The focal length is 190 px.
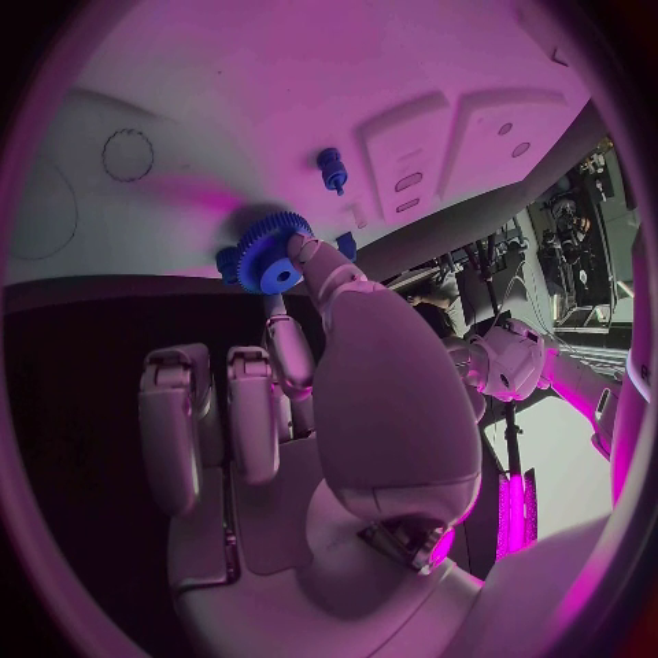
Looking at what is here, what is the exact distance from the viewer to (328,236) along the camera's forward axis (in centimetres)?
18.3

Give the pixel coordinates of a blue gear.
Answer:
[267, 255]

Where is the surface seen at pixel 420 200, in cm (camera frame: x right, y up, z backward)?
(9.6, 10.3, -15.4)

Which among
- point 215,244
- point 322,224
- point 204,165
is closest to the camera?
point 204,165

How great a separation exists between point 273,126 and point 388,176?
0.276ft

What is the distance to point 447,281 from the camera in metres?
1.363

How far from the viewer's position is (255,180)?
3.41 inches

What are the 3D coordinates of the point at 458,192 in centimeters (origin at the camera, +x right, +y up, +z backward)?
(15.0, 12.1, -15.2)

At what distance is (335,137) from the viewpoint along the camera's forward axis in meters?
0.077

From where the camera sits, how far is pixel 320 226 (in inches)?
6.31

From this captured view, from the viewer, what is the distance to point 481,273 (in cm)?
58.8

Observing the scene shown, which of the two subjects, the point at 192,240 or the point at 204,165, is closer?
the point at 204,165

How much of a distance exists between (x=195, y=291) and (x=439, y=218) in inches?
13.04

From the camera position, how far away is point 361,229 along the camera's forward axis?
0.631 ft

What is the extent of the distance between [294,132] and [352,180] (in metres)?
0.058

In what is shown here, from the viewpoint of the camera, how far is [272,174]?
0.088m

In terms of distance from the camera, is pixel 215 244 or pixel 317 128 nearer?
pixel 317 128

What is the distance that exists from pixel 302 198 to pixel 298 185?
0.012 m
